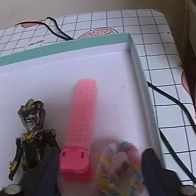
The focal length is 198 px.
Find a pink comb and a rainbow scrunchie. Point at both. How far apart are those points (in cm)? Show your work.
Pink comb: pixel (82, 124), depth ≈ 17.8 cm
Rainbow scrunchie: pixel (120, 175), depth ≈ 14.0 cm
Gap in the image plane ≈ 4.6 cm
Depth gap = 17.8 − 14.0 = 3.8 cm
Straight-line distance = √(gap in the image plane² + depth gap²) = √(4.6² + 3.8²) = 6.0 cm
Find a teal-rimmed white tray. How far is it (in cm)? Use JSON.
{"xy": [60, 46], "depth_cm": 26.3}
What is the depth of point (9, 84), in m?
0.268
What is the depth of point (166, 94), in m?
0.220
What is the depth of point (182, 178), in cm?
15.8
